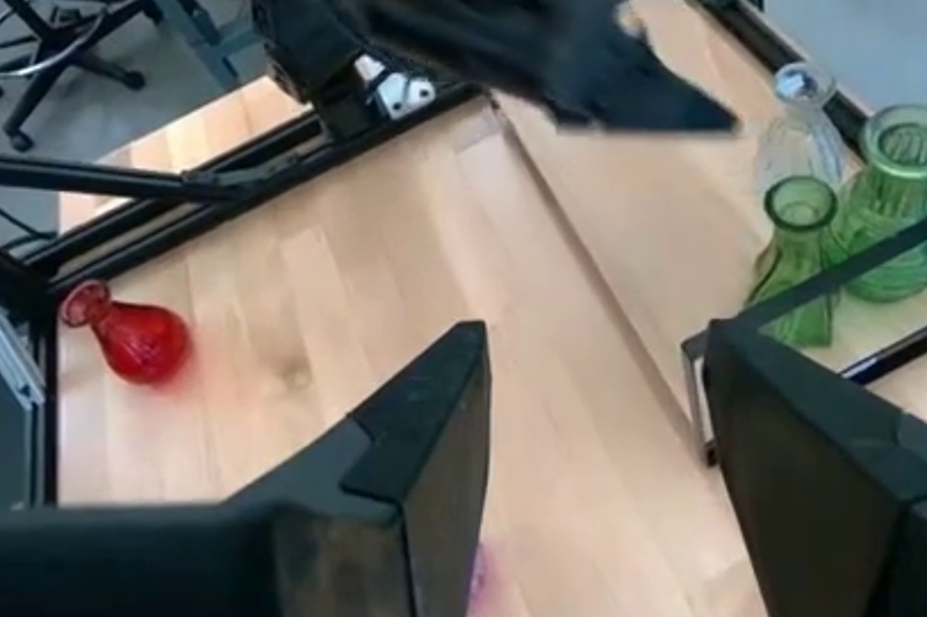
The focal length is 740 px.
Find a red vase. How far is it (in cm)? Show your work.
Position in the image: (142, 335)
Opposite edges: (84, 282), (174, 372)
Span in the image = √((174 − 84)² + (372 − 282)²) = 127 px
Actual span ≈ 10.5 cm
Distance from the camera = focal length × actual span ÷ span in the image = 740 × 10.5 ÷ 127 = 61.2 cm
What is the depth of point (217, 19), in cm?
212.2
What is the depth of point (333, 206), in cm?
71.6
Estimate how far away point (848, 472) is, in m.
0.065
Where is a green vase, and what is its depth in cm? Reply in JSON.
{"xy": [896, 192], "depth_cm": 39.7}
